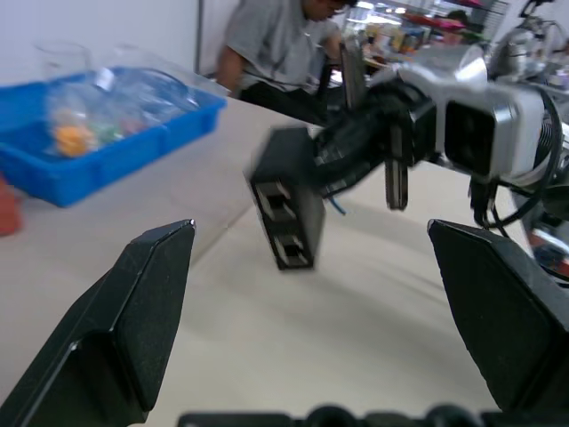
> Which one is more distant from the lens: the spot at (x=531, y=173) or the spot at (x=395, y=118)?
The spot at (x=531, y=173).
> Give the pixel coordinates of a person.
(x=276, y=44)
